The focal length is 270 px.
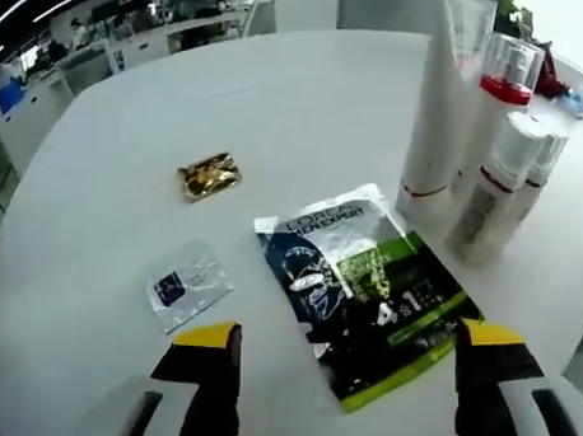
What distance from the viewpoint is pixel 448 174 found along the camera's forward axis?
0.181 meters

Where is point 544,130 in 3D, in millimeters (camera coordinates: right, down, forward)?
(150, -52, 101)

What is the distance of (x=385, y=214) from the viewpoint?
0.219m

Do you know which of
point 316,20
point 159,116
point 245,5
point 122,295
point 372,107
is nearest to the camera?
point 122,295

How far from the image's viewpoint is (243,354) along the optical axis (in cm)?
15.6

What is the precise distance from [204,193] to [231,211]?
1.60 inches

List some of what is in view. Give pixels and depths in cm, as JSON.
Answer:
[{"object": "tall tube", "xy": [444, 90], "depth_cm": 12.9}, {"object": "dark pack", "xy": [309, 261], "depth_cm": 19.5}, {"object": "counter", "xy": [120, 177], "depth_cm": 29.5}]

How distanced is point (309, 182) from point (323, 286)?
0.114 meters

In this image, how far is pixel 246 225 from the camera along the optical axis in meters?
0.228

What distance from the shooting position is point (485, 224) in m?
0.147

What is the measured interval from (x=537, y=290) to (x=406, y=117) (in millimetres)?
296

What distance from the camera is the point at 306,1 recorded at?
211.0 centimetres

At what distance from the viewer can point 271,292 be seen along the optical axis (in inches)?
7.26

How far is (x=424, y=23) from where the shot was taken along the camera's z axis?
1947 millimetres

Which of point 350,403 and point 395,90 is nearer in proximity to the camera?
point 350,403

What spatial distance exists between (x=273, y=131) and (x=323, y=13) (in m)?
2.866

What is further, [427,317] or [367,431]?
[427,317]

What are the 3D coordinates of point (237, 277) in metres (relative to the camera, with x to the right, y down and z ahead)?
(-0.041, 0.044, 0.195)
